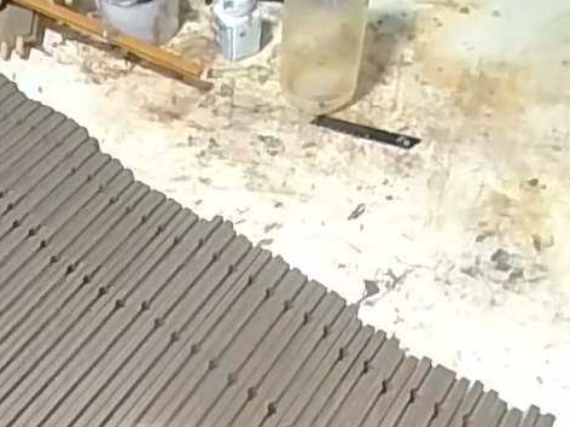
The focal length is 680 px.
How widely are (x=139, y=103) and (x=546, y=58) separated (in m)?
0.414

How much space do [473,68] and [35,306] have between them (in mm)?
498

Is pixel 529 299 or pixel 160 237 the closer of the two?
pixel 160 237

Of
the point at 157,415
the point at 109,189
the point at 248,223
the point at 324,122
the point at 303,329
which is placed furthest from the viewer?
the point at 324,122

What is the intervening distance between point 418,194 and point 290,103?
0.160 m

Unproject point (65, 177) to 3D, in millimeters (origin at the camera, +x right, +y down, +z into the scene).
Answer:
(-173, -28, 521)

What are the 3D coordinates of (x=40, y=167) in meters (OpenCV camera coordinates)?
(-0.195, -0.037, 0.525)

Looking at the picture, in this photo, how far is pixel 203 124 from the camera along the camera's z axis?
66.7 cm

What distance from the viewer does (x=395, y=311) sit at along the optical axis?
0.544m

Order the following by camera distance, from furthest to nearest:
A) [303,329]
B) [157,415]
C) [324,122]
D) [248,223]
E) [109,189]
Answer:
1. [324,122]
2. [248,223]
3. [109,189]
4. [303,329]
5. [157,415]

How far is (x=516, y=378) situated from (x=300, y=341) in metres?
0.173

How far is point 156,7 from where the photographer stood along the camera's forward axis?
0.703 meters

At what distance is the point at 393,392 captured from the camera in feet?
1.380

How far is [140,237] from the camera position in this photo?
19.08 inches

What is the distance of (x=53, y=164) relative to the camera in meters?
0.527

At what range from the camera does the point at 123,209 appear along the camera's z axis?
0.502m

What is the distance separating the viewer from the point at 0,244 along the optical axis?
479 mm

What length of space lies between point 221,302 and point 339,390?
0.096m

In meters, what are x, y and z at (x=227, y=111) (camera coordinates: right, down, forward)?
(-0.059, -0.101, 0.680)

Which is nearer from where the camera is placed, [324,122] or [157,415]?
[157,415]

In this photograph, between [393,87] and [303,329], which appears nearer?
[303,329]

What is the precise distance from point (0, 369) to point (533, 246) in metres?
0.425

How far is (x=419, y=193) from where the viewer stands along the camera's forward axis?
0.620 m
